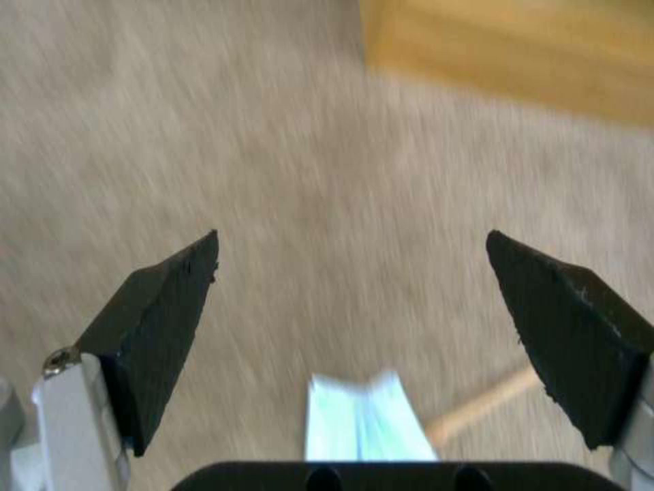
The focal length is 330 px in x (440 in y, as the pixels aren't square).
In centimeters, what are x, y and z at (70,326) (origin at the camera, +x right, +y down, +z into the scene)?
(-19.2, 4.7, 24.4)

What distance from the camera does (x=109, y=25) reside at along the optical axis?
0.32 metres

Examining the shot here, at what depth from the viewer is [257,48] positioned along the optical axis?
355 millimetres

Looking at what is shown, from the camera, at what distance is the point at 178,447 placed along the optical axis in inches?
10.31

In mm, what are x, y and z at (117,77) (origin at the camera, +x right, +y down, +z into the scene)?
(-196, -114, 306)

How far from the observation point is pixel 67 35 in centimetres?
30.5

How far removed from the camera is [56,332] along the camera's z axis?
24.1 cm

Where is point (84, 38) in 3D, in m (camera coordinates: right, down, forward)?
(-0.228, -0.142, 0.309)

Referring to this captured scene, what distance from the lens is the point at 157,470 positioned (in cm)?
26.0

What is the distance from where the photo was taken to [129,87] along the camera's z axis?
306 mm

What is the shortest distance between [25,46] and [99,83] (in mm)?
63

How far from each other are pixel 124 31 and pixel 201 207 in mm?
158

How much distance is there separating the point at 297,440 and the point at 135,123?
0.25 metres

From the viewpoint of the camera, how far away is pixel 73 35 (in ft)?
1.01

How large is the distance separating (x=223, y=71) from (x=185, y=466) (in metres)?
0.27

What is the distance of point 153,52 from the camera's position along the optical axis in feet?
1.06
